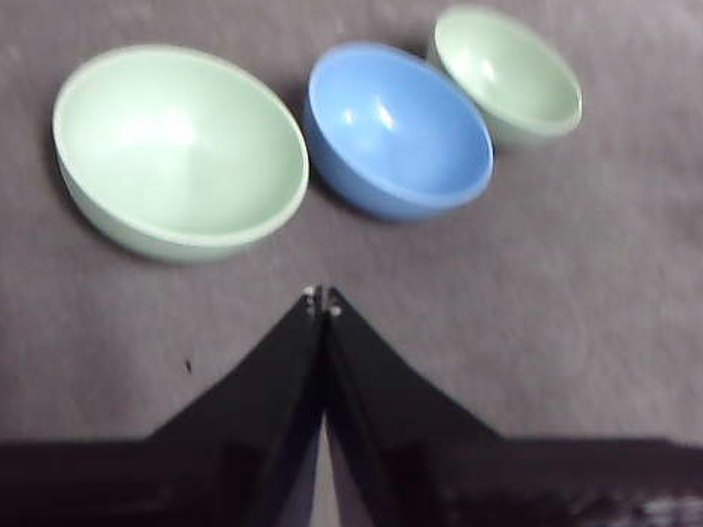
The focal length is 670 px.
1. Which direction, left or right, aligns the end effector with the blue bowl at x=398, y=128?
Hmm, right.
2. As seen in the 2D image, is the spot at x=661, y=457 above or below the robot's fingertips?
In the 2D image, the spot at x=661, y=457 is below the robot's fingertips.
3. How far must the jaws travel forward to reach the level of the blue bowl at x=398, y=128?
Still 36.5 centimeters.
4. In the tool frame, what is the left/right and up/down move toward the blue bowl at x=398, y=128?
Move the gripper 5.7 centimeters right and 7.0 centimeters down.
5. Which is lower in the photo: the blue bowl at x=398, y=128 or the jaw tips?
In the photo, the jaw tips appear lower than the blue bowl at x=398, y=128.
